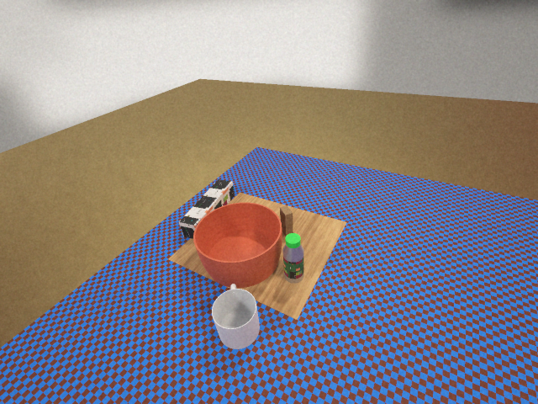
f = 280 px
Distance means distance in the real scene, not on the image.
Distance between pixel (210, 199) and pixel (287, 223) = 0.236 m
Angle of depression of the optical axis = 36°
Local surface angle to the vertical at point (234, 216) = 4°
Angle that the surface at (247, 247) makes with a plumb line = 90°
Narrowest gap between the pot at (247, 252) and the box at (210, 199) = 0.040 m
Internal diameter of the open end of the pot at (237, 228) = 0.187 m
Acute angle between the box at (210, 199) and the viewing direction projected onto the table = 23°
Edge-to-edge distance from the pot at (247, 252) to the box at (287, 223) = 0.026 m
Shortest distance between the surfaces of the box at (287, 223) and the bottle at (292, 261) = 0.100 m
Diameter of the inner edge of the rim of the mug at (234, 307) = 0.076 m
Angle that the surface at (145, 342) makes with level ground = 0°
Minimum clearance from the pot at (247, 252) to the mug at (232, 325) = 0.016 m
